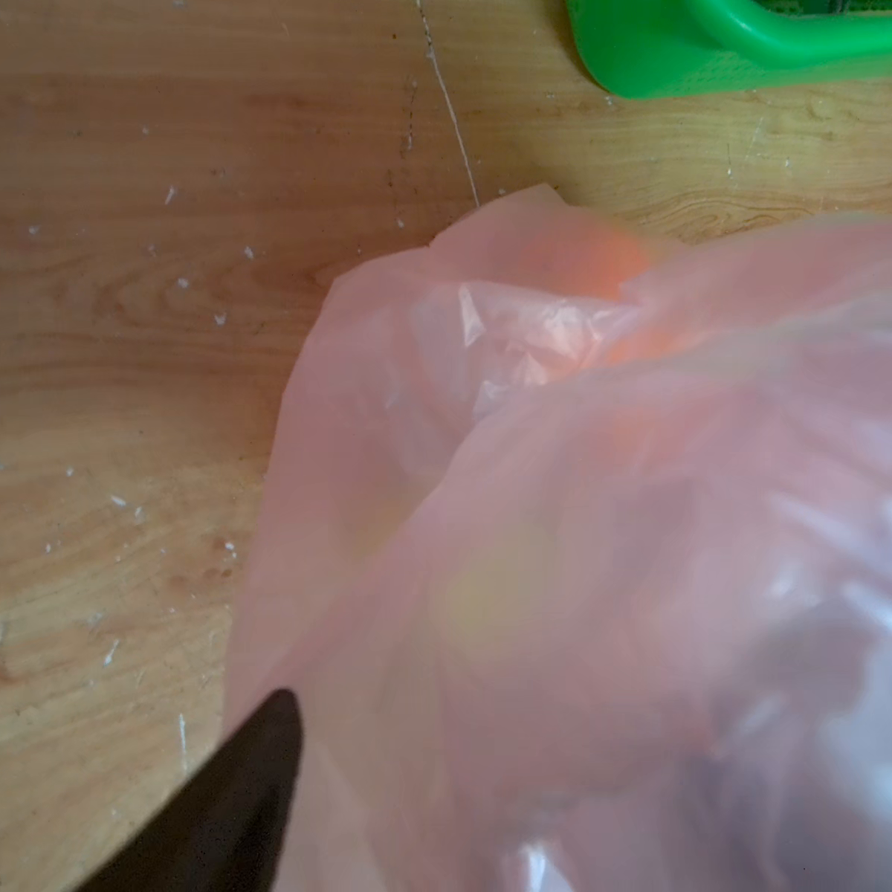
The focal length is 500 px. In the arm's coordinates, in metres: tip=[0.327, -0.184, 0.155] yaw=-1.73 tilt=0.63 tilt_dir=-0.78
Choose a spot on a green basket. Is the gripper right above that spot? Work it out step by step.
Green basket: at (656, 47)
Where the gripper would land: (358, 566)
Gap right in the image ≈ 0.117 m
Gap up in the image ≈ 0.210 m
Image right, in the arm's axes = (cos(yaw), sin(yaw)) = (cos(-1.73), sin(-1.73)) = (-0.159, -0.987)
Image up, in the arm's axes = (-sin(yaw), cos(yaw)) = (0.987, -0.159)
Move = gap right × image right + gap up × image up = 0.117 × (-0.159, -0.987) + 0.210 × (0.987, -0.159) = (0.189, -0.149) m
Goal = tip + move = (0.327, -0.184) + (0.189, -0.149) = (0.516, -0.333) m
Distance to move = √(0.189² + (-0.149)²) = 0.241 m
Lined up (within 0.02 m)? 0.241 ≥ 0.02, so no
